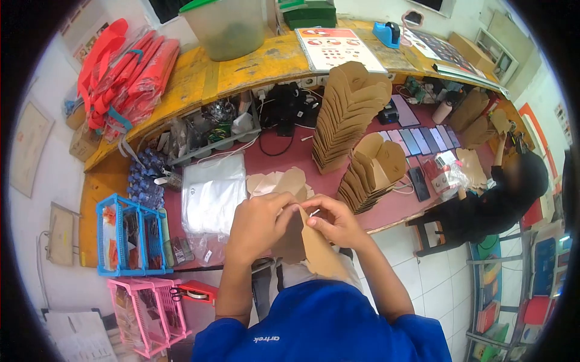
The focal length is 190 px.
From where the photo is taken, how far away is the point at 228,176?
0.76 m

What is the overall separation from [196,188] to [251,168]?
0.871ft

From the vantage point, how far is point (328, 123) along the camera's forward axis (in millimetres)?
460

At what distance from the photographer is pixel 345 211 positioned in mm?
312

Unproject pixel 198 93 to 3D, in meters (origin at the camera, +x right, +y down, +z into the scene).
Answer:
(-0.262, -0.269, 0.413)

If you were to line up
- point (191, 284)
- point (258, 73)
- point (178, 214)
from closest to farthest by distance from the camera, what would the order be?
point (258, 73)
point (191, 284)
point (178, 214)

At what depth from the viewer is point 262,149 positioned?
81.9cm

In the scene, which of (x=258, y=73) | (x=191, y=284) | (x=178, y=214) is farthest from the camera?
(x=178, y=214)

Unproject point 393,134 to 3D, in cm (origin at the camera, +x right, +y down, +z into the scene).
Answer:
(49.7, -28.0, 79.7)

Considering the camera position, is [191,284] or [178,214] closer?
[191,284]

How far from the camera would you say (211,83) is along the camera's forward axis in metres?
0.43

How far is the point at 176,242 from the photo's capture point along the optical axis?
2.323 feet

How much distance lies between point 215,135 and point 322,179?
1.662 ft

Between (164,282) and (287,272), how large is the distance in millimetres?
549

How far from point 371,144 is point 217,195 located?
1.996 ft

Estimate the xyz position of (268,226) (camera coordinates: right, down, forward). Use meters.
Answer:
(-0.038, 0.054, 0.273)

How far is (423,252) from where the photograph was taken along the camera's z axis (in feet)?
4.08

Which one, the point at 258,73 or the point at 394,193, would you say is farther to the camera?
the point at 394,193

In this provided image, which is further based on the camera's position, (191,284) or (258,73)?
(191,284)

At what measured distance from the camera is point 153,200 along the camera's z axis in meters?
0.72

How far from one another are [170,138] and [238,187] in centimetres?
49.0

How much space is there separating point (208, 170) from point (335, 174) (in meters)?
0.56

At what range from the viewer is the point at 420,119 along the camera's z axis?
81.1 centimetres
